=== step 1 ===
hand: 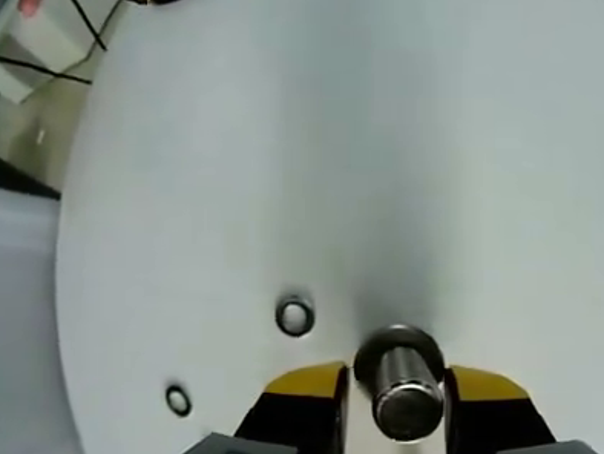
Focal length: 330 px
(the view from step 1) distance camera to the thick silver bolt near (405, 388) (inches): 2.8
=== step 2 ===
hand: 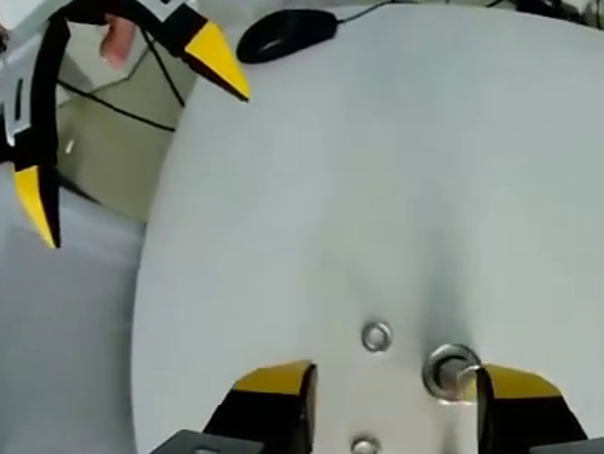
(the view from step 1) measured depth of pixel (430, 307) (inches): 5.2
